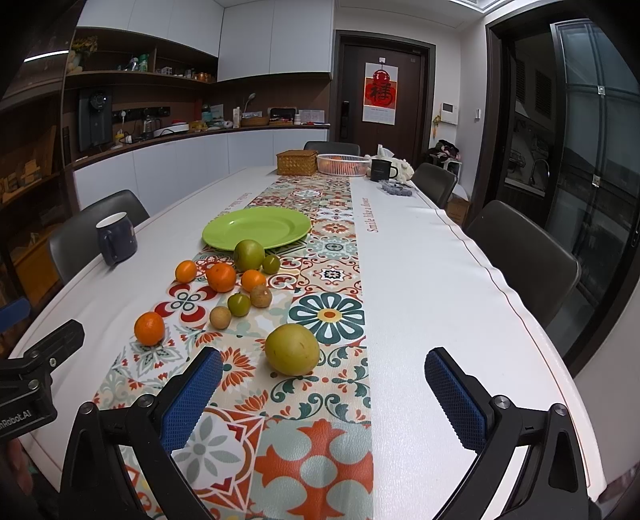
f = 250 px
Query: distance from the empty green plate at <257, 228> to the green apple at <249, 255>, in centimeters? Roughly is fine.
Result: Around 17 cm
Query: hey which is further back, the lone orange at <149, 328> or the dark blue mug at <116, 238>
Result: The dark blue mug
Query: i need the depth for the green apple at <249, 255>
Use centimeters. Roughly is fine.
Result: Around 34 cm
Query: Give the depth of the empty green plate at <257, 228> relative to the camera. Use centimeters. Roughly is fine.
Result: Around 50 cm
Query: If I'm looking through this camera, how far away is the large yellow-green pear at <292, 349>, in centimeters? Roughly is fine.
Result: Around 20 cm
